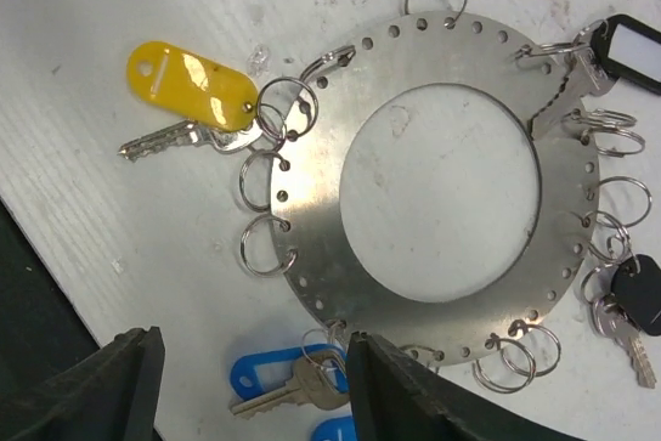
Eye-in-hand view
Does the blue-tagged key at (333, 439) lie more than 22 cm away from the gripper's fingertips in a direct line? no
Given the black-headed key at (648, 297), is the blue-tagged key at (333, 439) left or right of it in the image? left
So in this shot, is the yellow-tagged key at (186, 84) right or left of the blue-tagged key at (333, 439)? left
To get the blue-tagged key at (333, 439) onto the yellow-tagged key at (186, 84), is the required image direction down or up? up
